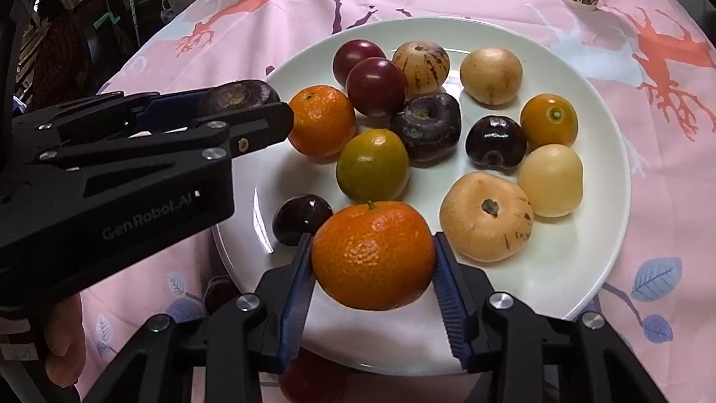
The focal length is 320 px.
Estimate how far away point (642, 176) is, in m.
0.161
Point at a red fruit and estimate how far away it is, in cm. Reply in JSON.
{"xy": [375, 85], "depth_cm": 19.4}
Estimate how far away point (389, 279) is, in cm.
9.2
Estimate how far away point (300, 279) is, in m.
0.089
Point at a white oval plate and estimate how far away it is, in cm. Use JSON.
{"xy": [567, 258], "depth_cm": 13.7}
